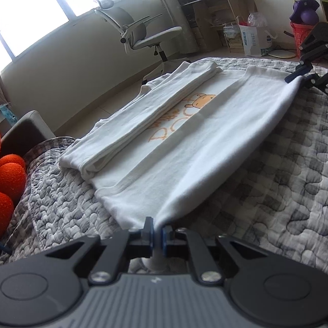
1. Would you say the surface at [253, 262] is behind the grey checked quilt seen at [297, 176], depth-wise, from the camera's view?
no
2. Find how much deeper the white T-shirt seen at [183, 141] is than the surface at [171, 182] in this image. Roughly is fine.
approximately 4 centimeters
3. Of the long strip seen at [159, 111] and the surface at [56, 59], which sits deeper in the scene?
the surface at [56, 59]
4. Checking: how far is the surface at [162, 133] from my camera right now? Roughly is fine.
approximately 28 centimeters
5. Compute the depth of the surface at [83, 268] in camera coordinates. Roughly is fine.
approximately 6 centimeters
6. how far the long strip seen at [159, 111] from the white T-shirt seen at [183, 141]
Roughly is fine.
approximately 10 centimeters
